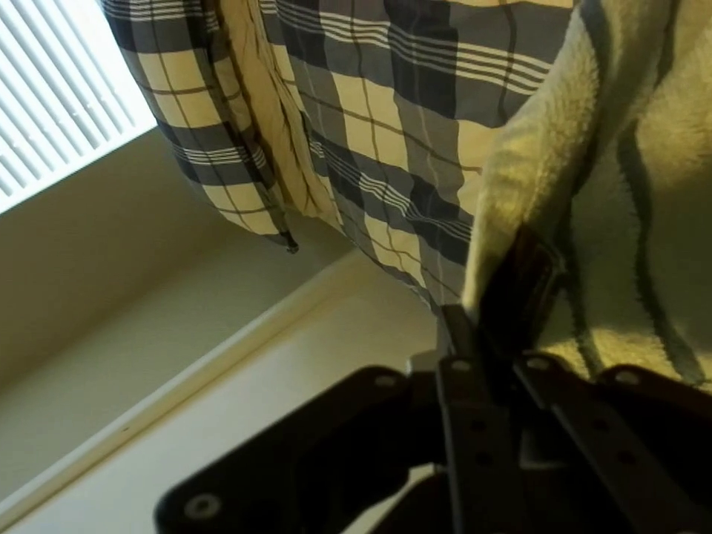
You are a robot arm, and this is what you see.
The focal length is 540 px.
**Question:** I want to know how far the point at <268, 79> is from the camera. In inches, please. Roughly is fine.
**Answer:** 44

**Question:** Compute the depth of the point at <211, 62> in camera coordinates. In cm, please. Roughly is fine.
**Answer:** 105

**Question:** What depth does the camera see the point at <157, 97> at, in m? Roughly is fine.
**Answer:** 1.14

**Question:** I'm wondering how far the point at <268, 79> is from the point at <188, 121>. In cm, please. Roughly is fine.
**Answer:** 18

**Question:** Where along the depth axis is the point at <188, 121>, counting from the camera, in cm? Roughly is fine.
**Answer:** 113

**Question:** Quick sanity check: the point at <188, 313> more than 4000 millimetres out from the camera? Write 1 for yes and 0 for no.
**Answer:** 0

